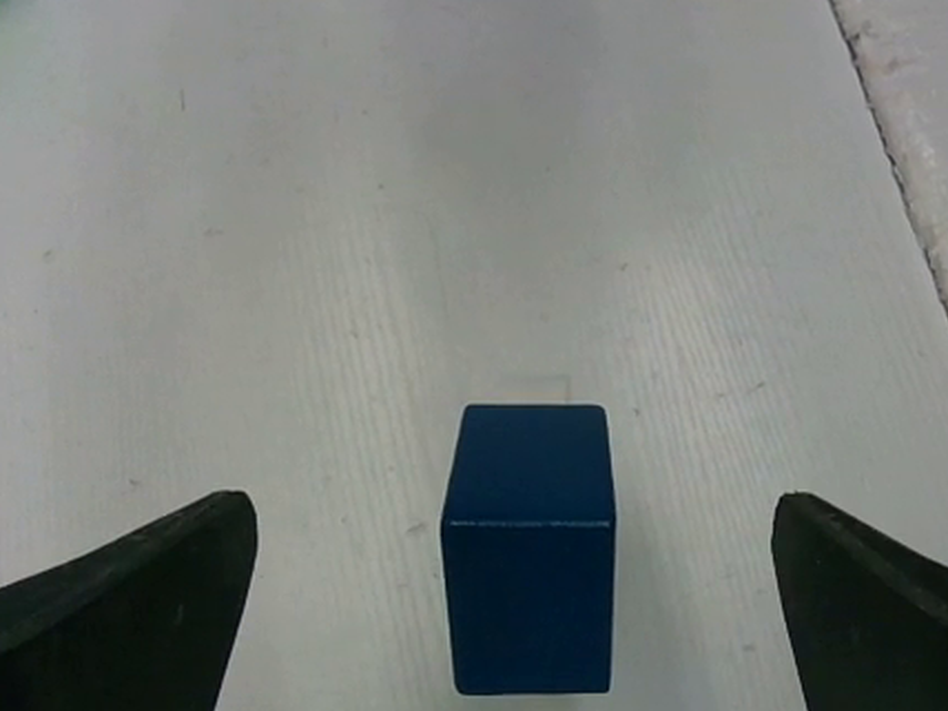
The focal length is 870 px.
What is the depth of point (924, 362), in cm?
31.6
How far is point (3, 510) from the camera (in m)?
0.310
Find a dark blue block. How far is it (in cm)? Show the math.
Position in the image: (530, 503)
Endpoints: (444, 550), (614, 550)
Size in pixels = 614 - 444 = 170 px
Real size ~ 3.4 cm
Distance from the camera = focal length * real size / size in pixels = 870 * 3.4 / 170 = 17.4 cm
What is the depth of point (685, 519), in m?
0.303
